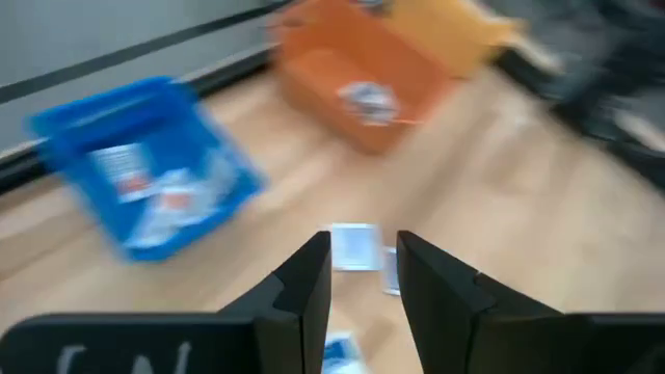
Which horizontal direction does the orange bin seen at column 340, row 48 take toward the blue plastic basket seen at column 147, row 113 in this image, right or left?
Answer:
left
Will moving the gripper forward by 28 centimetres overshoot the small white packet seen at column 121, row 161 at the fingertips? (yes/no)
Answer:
Yes.
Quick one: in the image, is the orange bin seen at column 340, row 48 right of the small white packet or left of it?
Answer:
right
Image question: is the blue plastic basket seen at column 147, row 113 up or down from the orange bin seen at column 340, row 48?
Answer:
down
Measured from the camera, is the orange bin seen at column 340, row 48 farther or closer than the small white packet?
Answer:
farther
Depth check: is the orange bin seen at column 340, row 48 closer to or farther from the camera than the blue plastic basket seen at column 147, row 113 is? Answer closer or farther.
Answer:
farther
